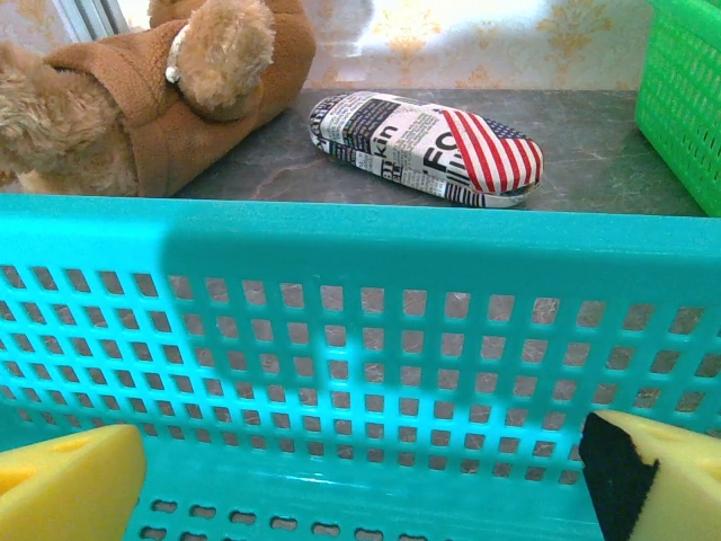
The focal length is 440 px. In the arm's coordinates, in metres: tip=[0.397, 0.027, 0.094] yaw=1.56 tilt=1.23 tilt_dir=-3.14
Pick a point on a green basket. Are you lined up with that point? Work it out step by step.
Green basket: at (679, 96)
Where the gripper would land, going straight down: (369, 537)
Error right in the image: about 0.182 m
Error up in the image: about 0.208 m
Image right, in the arm's axes = (cos(yaw), sin(yaw)) = (cos(1.56), sin(1.56)) = (0.011, 1.000)
Image up, in the arm's axes = (-sin(yaw), cos(yaw)) = (-1.000, 0.011)
Move = error right * image right + error up * image up = 0.182 * (0.011, 1.000) + 0.208 * (-1.000, 0.011) = (-0.206, 0.184) m
Goal = tip + move = (0.397, 0.027) + (-0.206, 0.184) = (0.191, 0.211) m
Length of the move = sqrt((-0.206)^2 + 0.184^2) = 0.276 m
Lined up (within 0.02 m)? 0.276 >= 0.02, so no
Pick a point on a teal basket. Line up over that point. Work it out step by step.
Teal basket: at (331, 410)
Where the gripper would land, going straight down: (369, 537)
Error right in the image: about -0.010 m
Error up in the image: about 0.026 m
Image right, in the arm's axes = (cos(yaw), sin(yaw)) = (cos(1.56), sin(1.56)) = (0.011, 1.000)
Image up, in the arm's axes = (-sin(yaw), cos(yaw)) = (-1.000, 0.011)
Move = error right * image right + error up * image up = -0.010 * (0.011, 1.000) + 0.026 * (-1.000, 0.011) = (-0.026, -0.010) m
Goal = tip + move = (0.397, 0.027) + (-0.026, -0.010) = (0.371, 0.017) m
Length of the move = sqrt((-0.026)^2 + (-0.010)^2) = 0.028 m
Lined up before the move (within 0.02 m)? 0.028 >= 0.02, so no
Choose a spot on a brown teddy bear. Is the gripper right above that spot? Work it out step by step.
Brown teddy bear: at (128, 113)
Where the gripper would land, going straight down: (369, 537)
Error right in the image: about -0.118 m
Error up in the image: about 0.171 m
Image right, in the arm's axes = (cos(yaw), sin(yaw)) = (cos(1.56), sin(1.56)) = (0.011, 1.000)
Image up, in the arm's axes = (-sin(yaw), cos(yaw)) = (-1.000, 0.011)
Move = error right * image right + error up * image up = -0.118 * (0.011, 1.000) + 0.171 * (-1.000, 0.011) = (-0.172, -0.116) m
Goal = tip + move = (0.397, 0.027) + (-0.172, -0.116) = (0.225, -0.089) m
Length of the move = sqrt((-0.172)^2 + (-0.116)^2) = 0.207 m
Lined up (within 0.02 m)? 0.207 >= 0.02, so no
